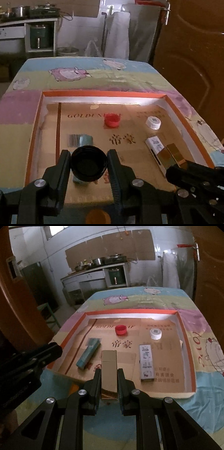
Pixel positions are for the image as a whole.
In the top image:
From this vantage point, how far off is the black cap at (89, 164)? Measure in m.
0.121 meters

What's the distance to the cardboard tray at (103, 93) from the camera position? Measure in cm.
32.9 centimeters

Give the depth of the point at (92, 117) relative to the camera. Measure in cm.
29.6 centimeters

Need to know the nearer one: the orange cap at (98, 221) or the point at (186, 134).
the orange cap at (98, 221)

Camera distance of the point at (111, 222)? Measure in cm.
15.2 centimeters

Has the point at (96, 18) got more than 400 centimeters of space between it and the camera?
no

